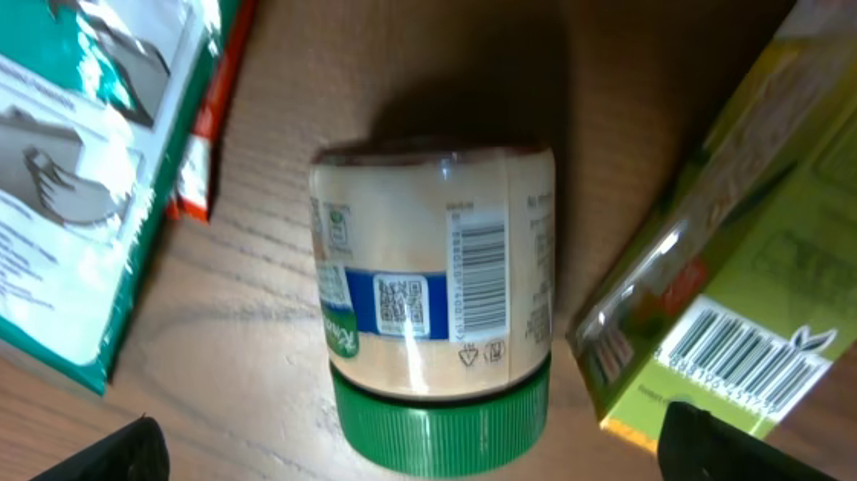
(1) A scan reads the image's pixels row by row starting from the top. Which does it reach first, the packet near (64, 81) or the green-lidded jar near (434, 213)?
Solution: the packet
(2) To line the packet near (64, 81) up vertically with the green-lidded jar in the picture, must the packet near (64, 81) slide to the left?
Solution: no
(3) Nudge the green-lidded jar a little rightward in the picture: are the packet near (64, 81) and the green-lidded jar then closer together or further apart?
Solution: further apart
